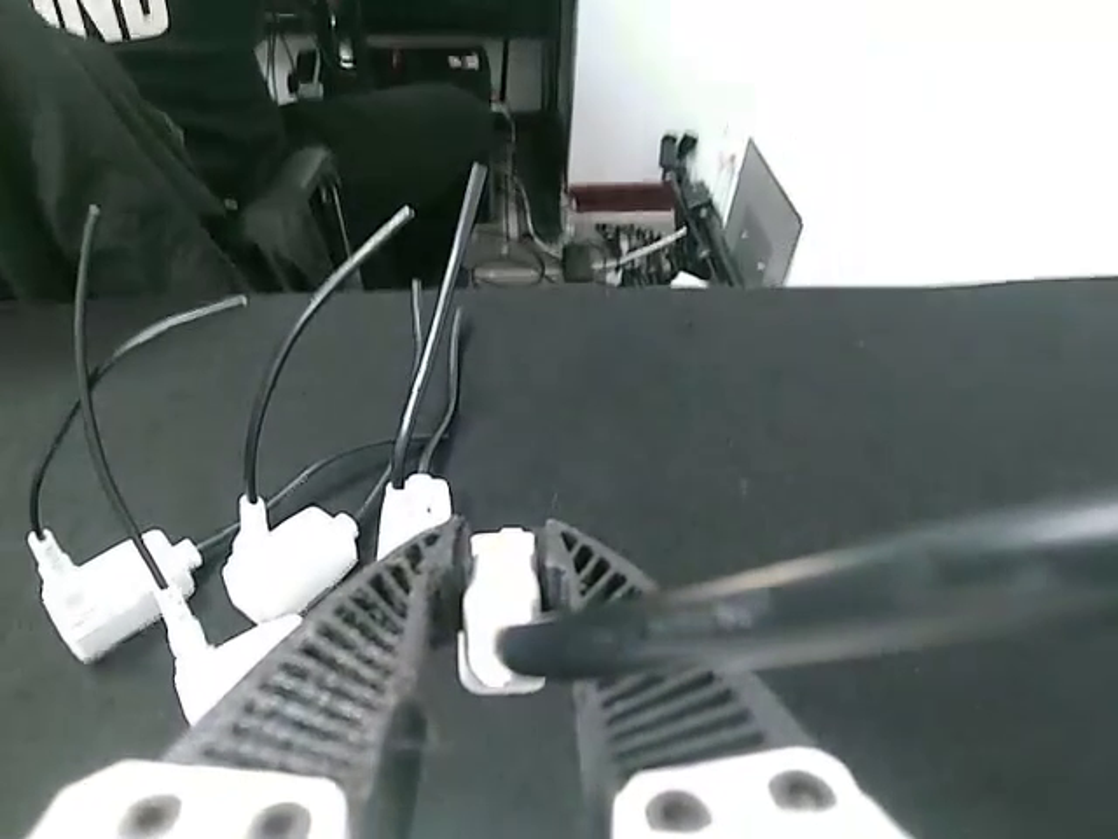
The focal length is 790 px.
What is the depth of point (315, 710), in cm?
8.4
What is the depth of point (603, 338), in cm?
43.7
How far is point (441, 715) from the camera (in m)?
0.293
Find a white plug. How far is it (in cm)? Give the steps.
Location: (493, 612)
Edges: (462, 614), (541, 610)
Span in pixels = sqrt((541 - 462)**2 + (614 - 610)**2) = 79 px
True span ~ 1.2 cm
Depth = focal length * true span / span in pixels = 790 * 1.2 / 79 = 12.0 cm
